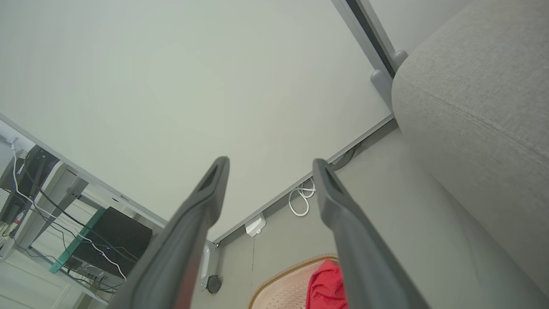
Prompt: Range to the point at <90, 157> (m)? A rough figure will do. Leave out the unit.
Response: 0.72

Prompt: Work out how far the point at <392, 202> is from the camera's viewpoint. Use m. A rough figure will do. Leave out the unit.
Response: 0.59

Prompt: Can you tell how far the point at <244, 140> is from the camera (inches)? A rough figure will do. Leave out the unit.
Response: 28

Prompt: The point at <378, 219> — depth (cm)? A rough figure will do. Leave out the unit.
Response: 58

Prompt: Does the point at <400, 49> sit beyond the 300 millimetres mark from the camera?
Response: yes

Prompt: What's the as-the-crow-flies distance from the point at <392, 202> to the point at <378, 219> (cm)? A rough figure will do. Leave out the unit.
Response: 7

